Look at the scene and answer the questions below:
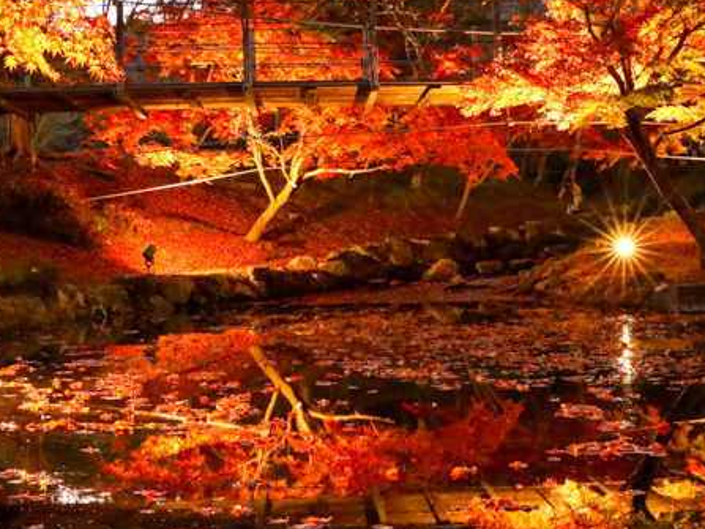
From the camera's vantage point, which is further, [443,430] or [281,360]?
[281,360]

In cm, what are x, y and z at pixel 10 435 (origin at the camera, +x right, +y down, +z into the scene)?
(-265, 132, 822)

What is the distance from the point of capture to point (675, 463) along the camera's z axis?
6.42 meters

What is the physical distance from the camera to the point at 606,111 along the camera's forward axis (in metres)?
16.5

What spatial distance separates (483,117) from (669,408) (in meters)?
18.9

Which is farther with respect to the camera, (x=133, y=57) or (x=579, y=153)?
(x=579, y=153)

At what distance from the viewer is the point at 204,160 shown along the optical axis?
23.4 m

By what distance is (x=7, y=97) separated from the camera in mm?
19958

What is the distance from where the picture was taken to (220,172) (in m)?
24.1

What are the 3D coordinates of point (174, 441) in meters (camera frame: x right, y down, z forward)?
(-1.30, 1.29, 7.71)

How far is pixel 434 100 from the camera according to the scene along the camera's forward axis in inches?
798

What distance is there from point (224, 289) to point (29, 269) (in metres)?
3.95

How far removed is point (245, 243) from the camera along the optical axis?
2523cm

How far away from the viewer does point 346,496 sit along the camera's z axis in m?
6.05

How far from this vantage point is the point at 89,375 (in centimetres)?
1135

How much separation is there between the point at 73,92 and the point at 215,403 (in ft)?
38.4

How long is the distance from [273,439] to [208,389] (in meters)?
2.57

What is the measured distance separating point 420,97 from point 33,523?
15.3 m

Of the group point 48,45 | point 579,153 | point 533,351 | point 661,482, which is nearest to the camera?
point 661,482

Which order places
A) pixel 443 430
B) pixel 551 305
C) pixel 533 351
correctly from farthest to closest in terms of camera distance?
pixel 551 305 → pixel 533 351 → pixel 443 430

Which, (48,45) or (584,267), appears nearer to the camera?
(48,45)

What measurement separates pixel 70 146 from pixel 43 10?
2170cm

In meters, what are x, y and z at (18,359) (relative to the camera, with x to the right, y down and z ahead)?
(-4.05, 1.15, 12.85)
